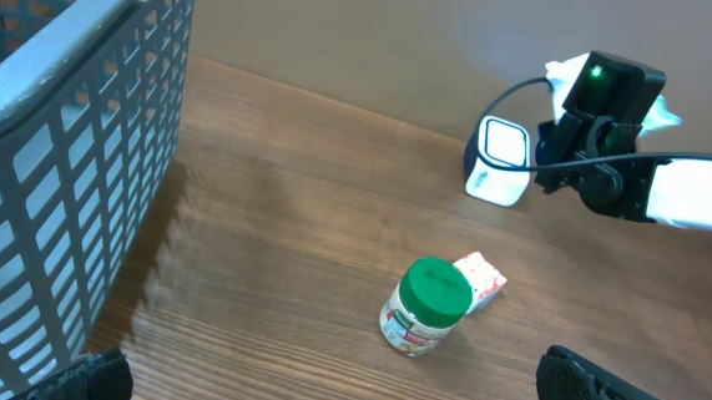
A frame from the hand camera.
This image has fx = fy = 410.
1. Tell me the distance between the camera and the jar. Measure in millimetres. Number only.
363
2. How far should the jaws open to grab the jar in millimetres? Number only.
63
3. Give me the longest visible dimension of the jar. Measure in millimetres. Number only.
102
